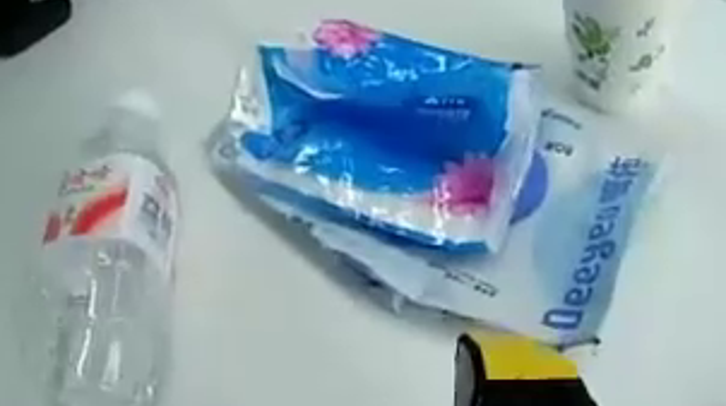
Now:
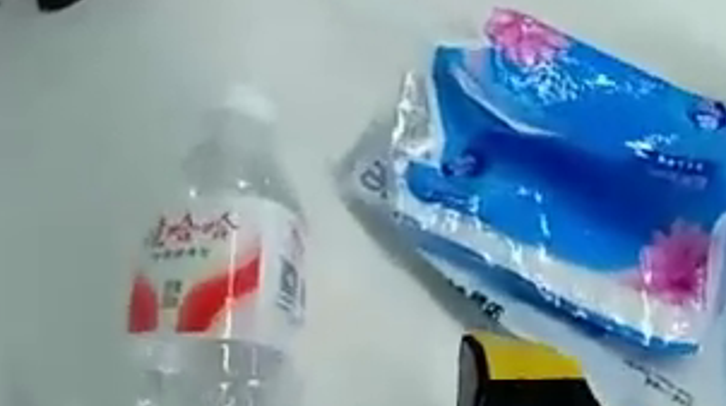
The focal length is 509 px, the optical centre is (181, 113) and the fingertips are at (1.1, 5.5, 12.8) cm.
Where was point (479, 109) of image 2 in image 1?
[290, 86]
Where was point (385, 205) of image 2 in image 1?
[235, 167]
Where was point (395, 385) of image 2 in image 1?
[244, 291]
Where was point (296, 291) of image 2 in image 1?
[158, 217]
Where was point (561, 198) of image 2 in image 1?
[364, 144]
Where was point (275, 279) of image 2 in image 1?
[138, 203]
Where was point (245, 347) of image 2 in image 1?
[116, 243]
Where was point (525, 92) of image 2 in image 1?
[340, 75]
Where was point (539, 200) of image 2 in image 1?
[346, 148]
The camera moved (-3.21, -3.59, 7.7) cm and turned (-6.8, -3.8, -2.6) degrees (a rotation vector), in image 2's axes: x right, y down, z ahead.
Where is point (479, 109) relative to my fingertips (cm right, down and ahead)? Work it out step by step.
Same point in image 1: (290, 86)
Lens distortion: too large to triangulate
Estimated depth ≈ 15.5 cm
Right of the camera ≈ 10.3 cm
Down from the camera ≈ -0.1 cm
From the fingertips = (right, down, depth) − fingertips = (10.3, -0.1, 15.5) − (1.1, 5.5, 12.8) = (9.2, -5.6, 2.7) cm
Would closing now pinch that exact spot? no
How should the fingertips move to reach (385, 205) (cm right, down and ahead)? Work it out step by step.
Same point in image 1: (235, 167)
Lens distortion: too large to triangulate
Estimated depth ≈ 17.9 cm
Right of the camera ≈ 7.7 cm
Down from the camera ≈ 3.5 cm
From the fingertips = (right, down, depth) − fingertips = (7.7, 3.5, 17.9) − (1.1, 5.5, 12.8) = (6.6, -2.0, 5.1) cm
Would closing now pinch that exact spot? no
